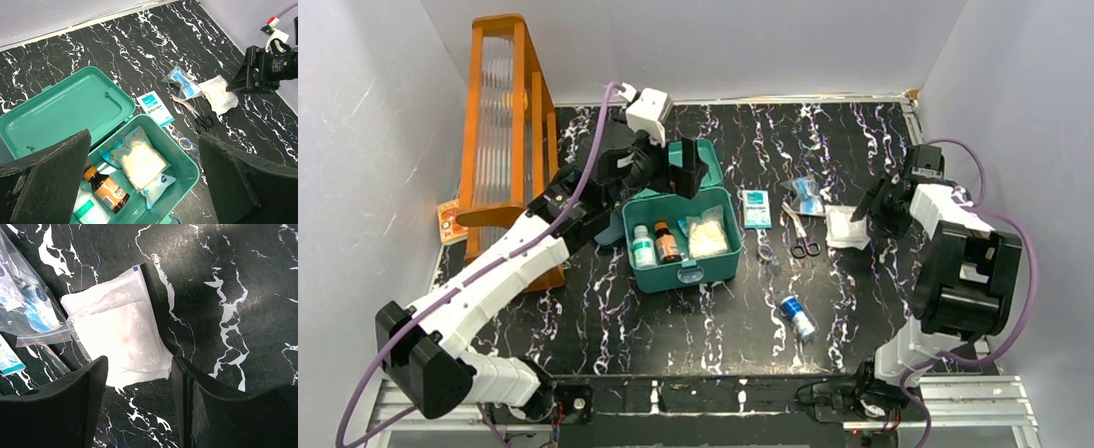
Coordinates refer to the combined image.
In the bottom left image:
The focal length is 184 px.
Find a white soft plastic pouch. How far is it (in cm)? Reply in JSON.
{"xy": [119, 336], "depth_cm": 17.0}
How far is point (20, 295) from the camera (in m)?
0.171
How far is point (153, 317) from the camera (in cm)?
15.8
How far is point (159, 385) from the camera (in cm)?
20.1
